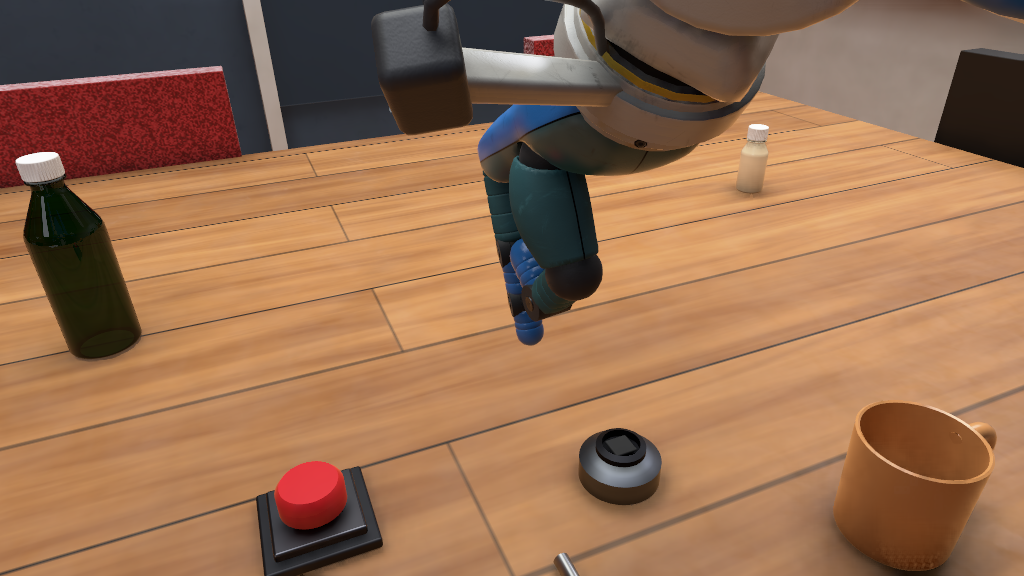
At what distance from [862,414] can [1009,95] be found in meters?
0.914

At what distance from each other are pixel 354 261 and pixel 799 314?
1.570 feet

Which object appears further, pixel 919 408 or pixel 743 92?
pixel 919 408

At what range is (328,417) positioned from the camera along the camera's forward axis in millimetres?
522

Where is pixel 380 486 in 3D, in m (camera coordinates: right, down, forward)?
(-0.091, 0.137, 0.457)

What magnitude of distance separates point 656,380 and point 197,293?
0.484m

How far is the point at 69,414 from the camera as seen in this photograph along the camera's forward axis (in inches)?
20.91

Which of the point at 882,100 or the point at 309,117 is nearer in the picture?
the point at 882,100

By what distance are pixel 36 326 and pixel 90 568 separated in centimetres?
35.1

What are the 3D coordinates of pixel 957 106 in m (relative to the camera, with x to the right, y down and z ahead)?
(0.739, -0.301, 1.098)

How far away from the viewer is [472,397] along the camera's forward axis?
1.771 feet

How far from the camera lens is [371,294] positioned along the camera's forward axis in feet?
2.273

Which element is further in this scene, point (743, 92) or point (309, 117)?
point (309, 117)

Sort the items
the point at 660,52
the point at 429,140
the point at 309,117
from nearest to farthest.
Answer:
the point at 660,52 → the point at 429,140 → the point at 309,117

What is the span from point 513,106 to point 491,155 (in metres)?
0.027

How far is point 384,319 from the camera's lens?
2.128 ft

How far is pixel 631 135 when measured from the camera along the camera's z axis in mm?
198

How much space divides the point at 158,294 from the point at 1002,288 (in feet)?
2.878

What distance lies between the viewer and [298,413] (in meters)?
0.527

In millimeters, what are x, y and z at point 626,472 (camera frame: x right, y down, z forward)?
(75, 121, 435)

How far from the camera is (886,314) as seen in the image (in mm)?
638

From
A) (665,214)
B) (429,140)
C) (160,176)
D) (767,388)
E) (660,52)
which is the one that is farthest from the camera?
(429,140)

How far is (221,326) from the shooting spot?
0.643 metres
